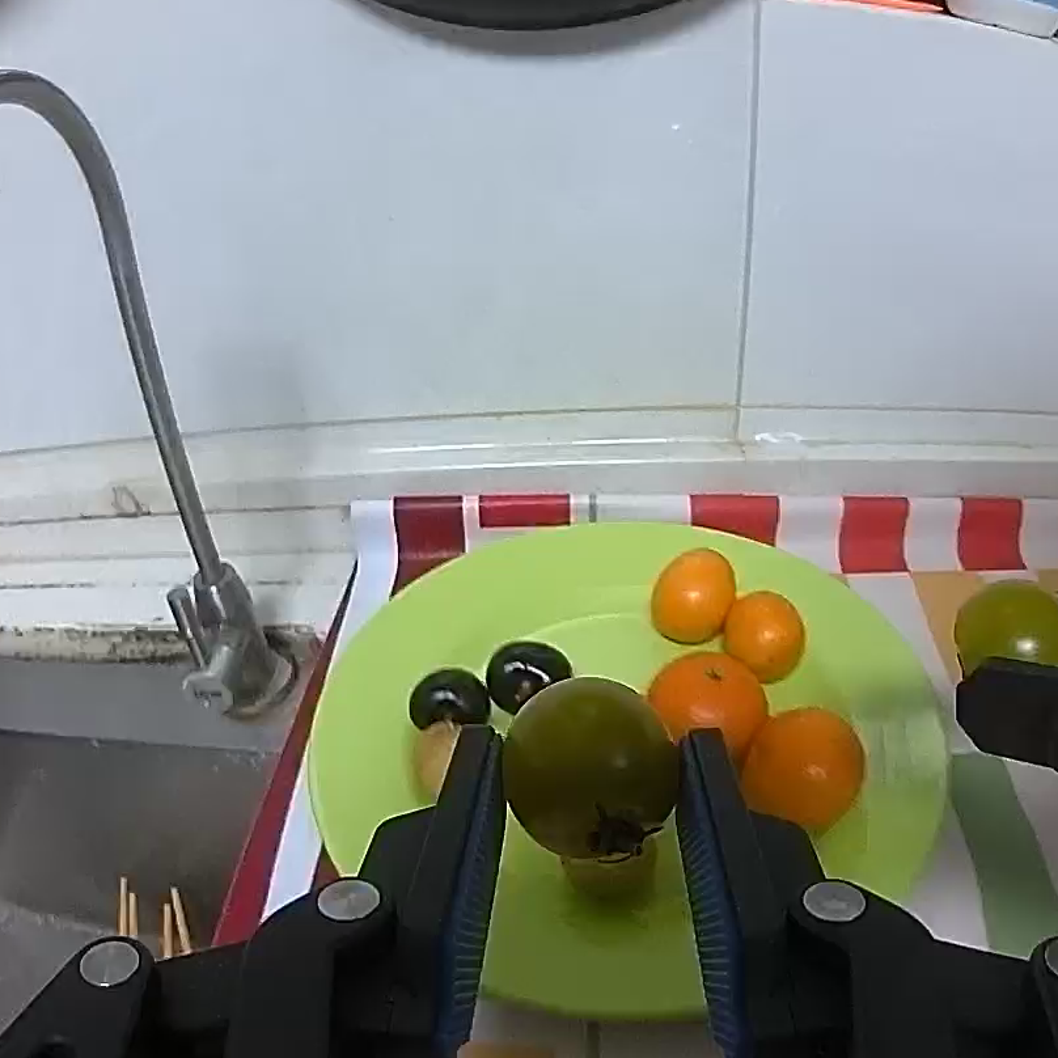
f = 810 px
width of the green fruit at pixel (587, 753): 1.0 inches
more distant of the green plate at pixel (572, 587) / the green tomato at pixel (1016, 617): the green plate
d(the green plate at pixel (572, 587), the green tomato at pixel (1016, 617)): 8.4 inches
